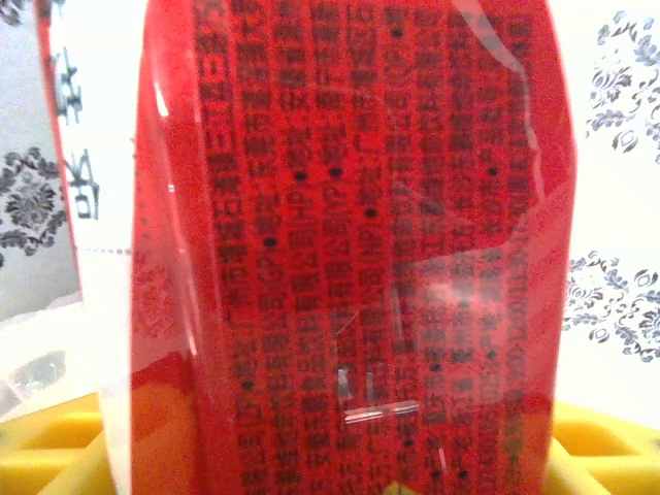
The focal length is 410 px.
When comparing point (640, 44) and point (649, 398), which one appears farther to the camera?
point (649, 398)

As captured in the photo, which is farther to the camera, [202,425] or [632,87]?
[632,87]

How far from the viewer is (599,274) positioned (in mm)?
287

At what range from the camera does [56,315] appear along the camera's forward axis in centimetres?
23.2

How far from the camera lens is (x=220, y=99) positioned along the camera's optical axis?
5.1 centimetres

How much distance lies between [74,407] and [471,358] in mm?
70

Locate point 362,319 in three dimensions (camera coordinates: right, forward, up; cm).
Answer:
(0.6, 5.7, -1.0)

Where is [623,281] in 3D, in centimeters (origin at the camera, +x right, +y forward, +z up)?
(21.2, 28.3, -2.1)

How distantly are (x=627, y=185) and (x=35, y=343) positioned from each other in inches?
14.50

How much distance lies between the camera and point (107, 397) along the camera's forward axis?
0.186 feet

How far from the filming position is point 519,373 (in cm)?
6.1

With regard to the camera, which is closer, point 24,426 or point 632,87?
point 24,426

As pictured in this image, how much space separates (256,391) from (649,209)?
302 mm

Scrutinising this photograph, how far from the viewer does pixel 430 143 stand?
55 millimetres

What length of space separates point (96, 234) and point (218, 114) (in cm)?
2.2

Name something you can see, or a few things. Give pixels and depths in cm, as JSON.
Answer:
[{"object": "red-labelled bottle", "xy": [351, 248], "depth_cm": 5.5}]

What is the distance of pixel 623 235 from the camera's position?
0.271m

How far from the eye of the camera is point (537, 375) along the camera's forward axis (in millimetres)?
62
